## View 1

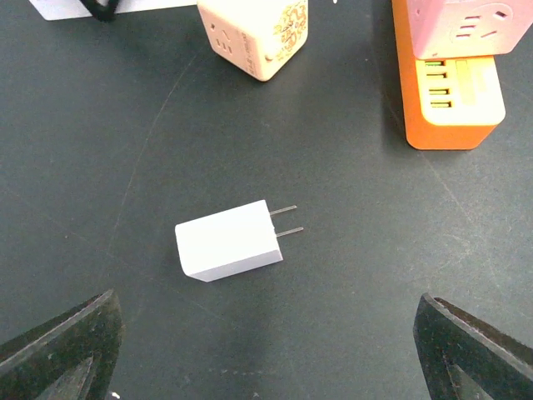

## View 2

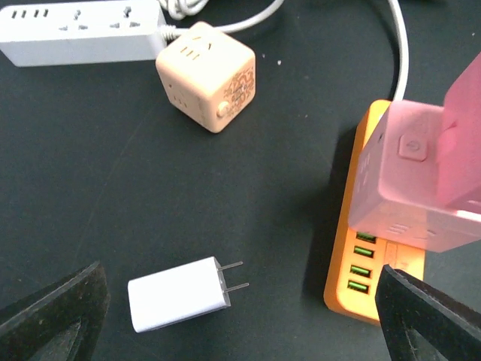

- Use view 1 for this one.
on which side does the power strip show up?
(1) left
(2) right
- 2
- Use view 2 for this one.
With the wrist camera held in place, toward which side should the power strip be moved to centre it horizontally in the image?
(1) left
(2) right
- 1
